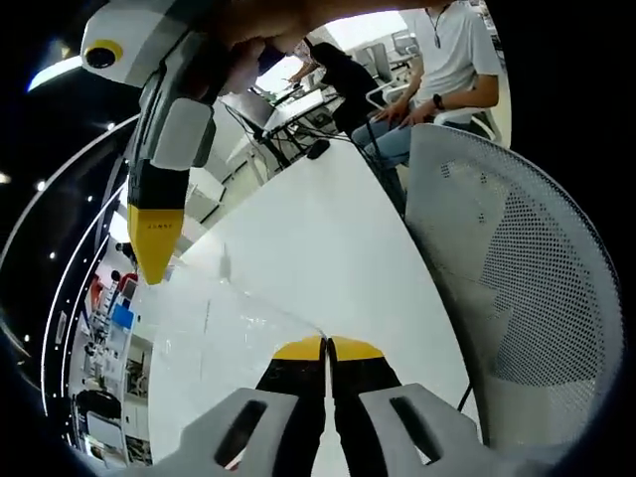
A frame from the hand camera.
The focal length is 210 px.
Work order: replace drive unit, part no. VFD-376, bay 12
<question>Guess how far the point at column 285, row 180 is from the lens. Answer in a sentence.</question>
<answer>The distance from the camera to the point at column 285, row 180 is 72.4 cm.</answer>
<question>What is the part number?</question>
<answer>VFD-376</answer>
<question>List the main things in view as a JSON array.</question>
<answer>["white table", "gripper with yellow tips", "second robot arm with a yellow tip", "clear plastic", "perforated grey panel", "seated person", "chairs", "desks", "ceiling lights"]</answer>
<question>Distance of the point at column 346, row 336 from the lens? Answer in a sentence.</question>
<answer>Relative to the camera, the point at column 346, row 336 sits at a depth of 28.9 cm.</answer>
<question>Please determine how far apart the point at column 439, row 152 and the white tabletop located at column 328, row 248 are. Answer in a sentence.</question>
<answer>Between the point at column 439, row 152 and the white tabletop located at column 328, row 248, the distance is 27.0 cm.</answer>
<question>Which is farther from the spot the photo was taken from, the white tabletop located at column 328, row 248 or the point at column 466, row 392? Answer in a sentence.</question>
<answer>Comparing the white tabletop located at column 328, row 248 with the point at column 466, row 392, the object at greater depth is the white tabletop located at column 328, row 248.</answer>
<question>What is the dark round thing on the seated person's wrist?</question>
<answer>A watch</answer>
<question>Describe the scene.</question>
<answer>A gripper with yellow tips is over a white table, with what looks like clear plastic lying on it. Another yellow-tipped arm reaches in from the upper left, and a perforated grey panel stands on the right. Behind the table, people are in a bright room with desks and chairs.</answer>
